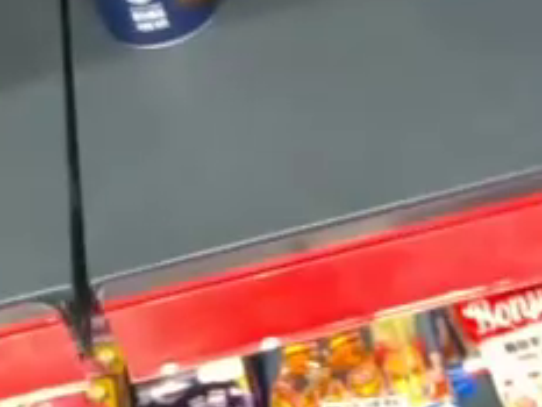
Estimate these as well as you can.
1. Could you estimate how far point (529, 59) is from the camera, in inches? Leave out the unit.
13.8
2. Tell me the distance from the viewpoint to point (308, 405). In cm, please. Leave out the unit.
66.5
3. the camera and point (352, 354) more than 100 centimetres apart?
No
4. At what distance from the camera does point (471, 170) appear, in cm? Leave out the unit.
31.8
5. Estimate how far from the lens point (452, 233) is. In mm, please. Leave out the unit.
310
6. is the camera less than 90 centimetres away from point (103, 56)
Yes
